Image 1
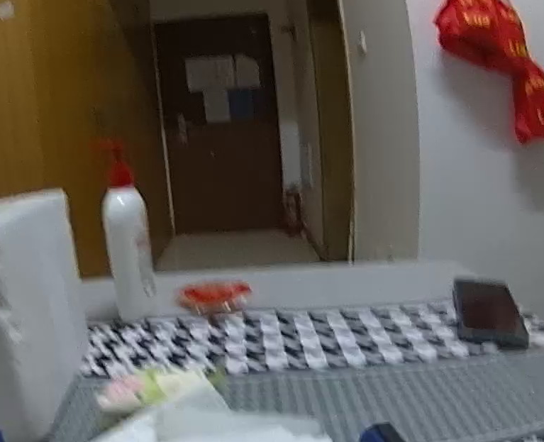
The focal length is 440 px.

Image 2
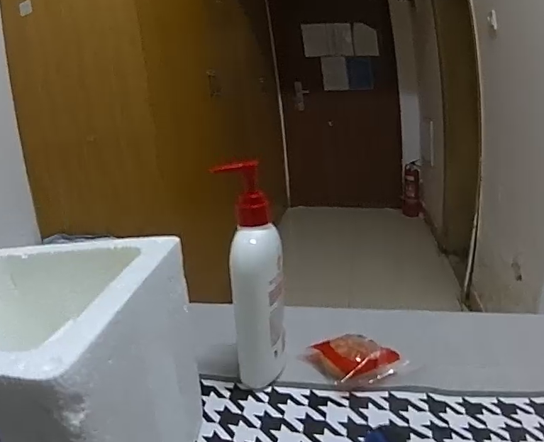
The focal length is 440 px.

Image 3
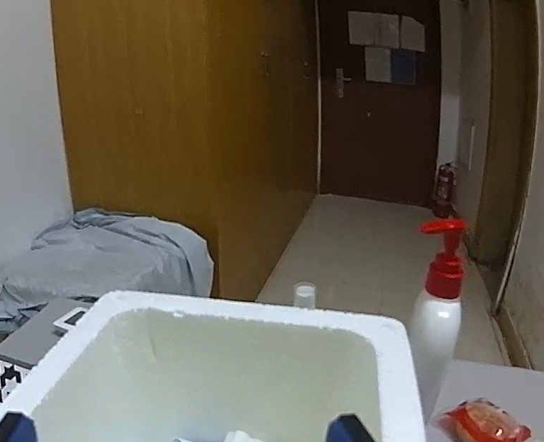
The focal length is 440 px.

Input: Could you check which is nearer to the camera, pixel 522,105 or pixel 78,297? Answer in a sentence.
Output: Of pixel 522,105 and pixel 78,297, the camera is closer to pixel 78,297.
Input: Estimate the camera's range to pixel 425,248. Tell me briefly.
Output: Looking through the camera, pixel 425,248 is about 2856 mm away.
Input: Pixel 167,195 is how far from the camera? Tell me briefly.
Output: The camera is separated from pixel 167,195 by 1458 mm.
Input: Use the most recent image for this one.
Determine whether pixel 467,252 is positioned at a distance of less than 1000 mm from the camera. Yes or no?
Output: No.
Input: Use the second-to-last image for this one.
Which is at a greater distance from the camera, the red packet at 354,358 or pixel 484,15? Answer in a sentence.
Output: Comparing how far the red packet at 354,358 and pixel 484,15 are from the camera, the farther is pixel 484,15.
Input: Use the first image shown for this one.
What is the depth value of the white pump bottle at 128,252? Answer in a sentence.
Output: Along the camera's viewing axis, the white pump bottle at 128,252 is 440 mm out.
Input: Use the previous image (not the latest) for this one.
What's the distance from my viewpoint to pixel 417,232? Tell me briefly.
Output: In camera coordinates, pixel 417,232 has a depth of 3243 mm.
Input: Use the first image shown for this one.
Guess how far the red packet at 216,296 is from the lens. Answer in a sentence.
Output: Along the camera's viewing axis, the red packet at 216,296 is 475 mm out.
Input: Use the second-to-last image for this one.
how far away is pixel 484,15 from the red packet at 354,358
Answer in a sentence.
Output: The vector from the red packet at 354,358 to pixel 484,15 has a length of 1772 mm.
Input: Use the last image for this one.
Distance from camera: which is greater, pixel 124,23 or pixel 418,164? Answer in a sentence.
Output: Measured from the camera, the farther of pixel 124,23 and pixel 418,164 is pixel 418,164.
